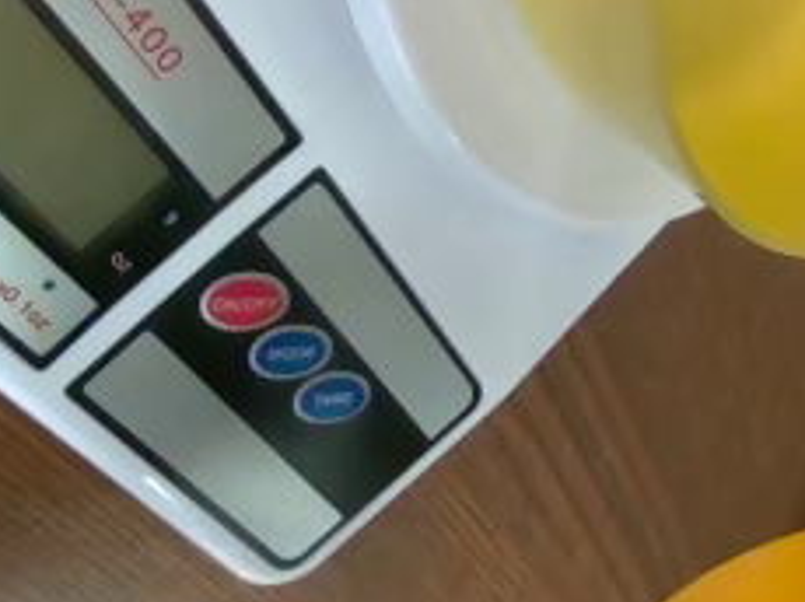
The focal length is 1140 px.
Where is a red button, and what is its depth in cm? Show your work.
Location: (246, 302)
Edge pixels: (201, 302), (288, 302)
Size in pixels = 288 - 201 = 87 px
Actual size: about 1.5 cm
Distance from the camera = focal length * actual size / size in pixels = 1140 * 1.5 / 87 = 19.7 cm
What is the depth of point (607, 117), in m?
0.195
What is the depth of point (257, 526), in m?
0.223
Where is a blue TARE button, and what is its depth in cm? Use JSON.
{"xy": [330, 393], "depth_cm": 21.4}
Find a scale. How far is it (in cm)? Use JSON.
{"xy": [162, 120], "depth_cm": 16.8}
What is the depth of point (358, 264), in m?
0.202
